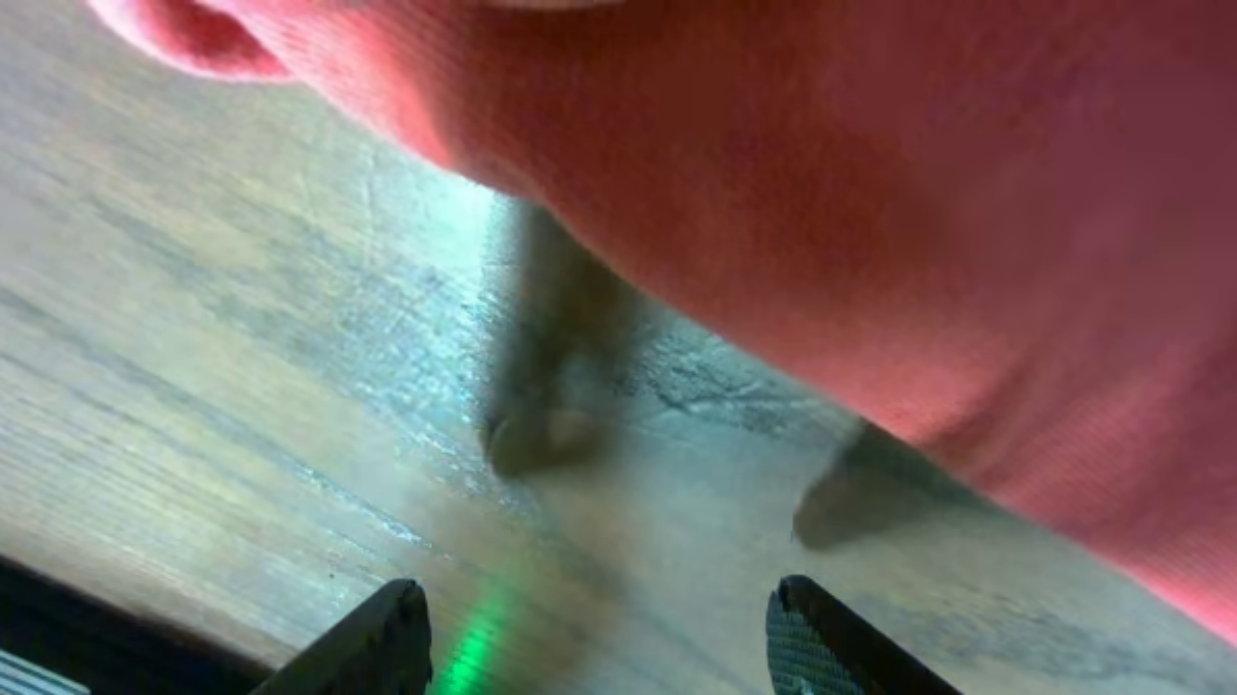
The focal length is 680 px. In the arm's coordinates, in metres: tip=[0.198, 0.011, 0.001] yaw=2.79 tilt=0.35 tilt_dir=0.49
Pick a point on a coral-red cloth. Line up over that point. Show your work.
Coral-red cloth: pixel (928, 187)
Going straight down, the gripper lands at: (618, 517)
Offset right in the picture ~ 0.028 m
Offset up in the picture ~ 0.060 m
Picture right, in the arm's axes = (cos(yaw), sin(yaw)) = (cos(2.79), sin(2.79)) = (-0.939, 0.344)
Picture up, in the arm's axes = (-sin(yaw), cos(yaw)) = (-0.344, -0.939)
Move = offset right * picture right + offset up * picture up = 0.028 * (-0.939, 0.344) + 0.060 * (-0.344, -0.939) = (-0.047, -0.047) m
Goal = tip + move = (0.198, 0.011) + (-0.047, -0.047) = (0.151, -0.036) m
Length of the move = sqrt((-0.047)**2 + (-0.047)**2) = 0.066 m
Already lined up (within 0.02 m)? 0.066 >= 0.02, so no
